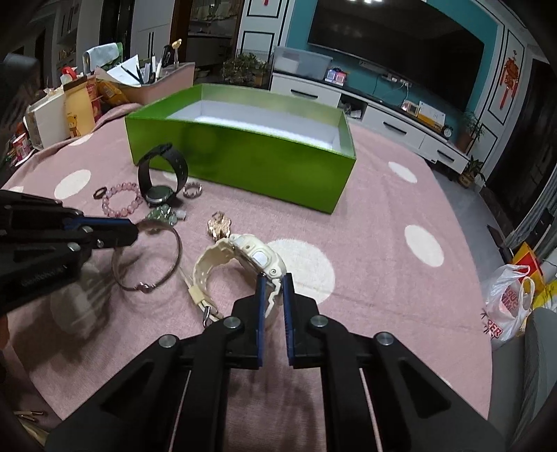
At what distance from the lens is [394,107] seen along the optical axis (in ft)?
4.821

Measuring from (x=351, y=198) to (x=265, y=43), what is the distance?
2.124 metres

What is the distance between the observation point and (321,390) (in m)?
0.113

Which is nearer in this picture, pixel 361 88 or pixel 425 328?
pixel 425 328

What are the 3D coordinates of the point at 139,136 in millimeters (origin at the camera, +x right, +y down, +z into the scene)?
(-167, -110, 209)

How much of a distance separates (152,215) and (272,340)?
15.4cm

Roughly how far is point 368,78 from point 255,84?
107.6cm

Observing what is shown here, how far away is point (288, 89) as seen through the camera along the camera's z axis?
1560mm

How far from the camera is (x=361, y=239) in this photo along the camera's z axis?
0.219m

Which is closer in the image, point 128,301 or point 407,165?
point 128,301

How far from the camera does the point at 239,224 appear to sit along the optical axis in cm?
20.5

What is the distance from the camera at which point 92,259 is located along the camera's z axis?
143 millimetres

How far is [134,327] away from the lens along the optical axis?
11.9 centimetres

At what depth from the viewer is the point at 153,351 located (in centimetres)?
5.8

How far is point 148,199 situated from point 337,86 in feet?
5.946

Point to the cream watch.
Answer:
(244, 264)

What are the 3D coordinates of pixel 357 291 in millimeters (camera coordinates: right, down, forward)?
(73, 58, 174)

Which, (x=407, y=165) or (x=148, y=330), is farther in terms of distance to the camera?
(x=407, y=165)

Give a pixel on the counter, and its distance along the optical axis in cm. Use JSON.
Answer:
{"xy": [400, 296], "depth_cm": 17.6}
